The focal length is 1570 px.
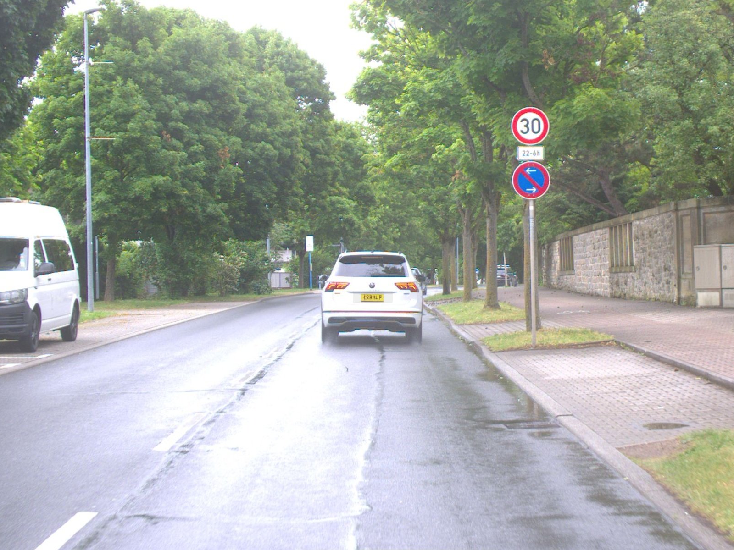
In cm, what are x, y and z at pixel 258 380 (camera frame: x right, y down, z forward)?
(-133, 128, 1933)

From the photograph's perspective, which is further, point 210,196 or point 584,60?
point 210,196

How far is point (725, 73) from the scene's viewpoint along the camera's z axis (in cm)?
3510

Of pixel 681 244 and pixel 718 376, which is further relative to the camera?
pixel 681 244

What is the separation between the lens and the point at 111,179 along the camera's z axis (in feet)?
165

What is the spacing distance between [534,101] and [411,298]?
3956 millimetres

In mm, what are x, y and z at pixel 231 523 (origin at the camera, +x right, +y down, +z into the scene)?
(-772, 1409, 8991)

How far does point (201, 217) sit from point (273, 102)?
9955 millimetres

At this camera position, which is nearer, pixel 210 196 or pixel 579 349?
pixel 579 349

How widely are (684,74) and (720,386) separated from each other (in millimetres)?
19509

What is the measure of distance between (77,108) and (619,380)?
35675 mm

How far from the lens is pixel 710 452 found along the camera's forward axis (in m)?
11.2

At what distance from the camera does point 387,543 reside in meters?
8.49

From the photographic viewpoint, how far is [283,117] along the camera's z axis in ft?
206

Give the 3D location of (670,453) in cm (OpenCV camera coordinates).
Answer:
(230, 134, 1188)

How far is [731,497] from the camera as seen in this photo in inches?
361

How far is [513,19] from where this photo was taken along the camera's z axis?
2641 centimetres

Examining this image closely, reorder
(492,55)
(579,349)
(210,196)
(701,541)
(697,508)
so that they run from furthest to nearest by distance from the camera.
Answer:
(210,196) > (492,55) > (579,349) > (697,508) > (701,541)

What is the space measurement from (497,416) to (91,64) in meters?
40.6

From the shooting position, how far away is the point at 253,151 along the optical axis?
211 feet

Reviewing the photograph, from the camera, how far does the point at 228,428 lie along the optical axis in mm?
13835

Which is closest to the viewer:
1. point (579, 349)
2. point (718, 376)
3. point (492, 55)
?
point (718, 376)

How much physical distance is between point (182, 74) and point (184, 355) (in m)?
30.3
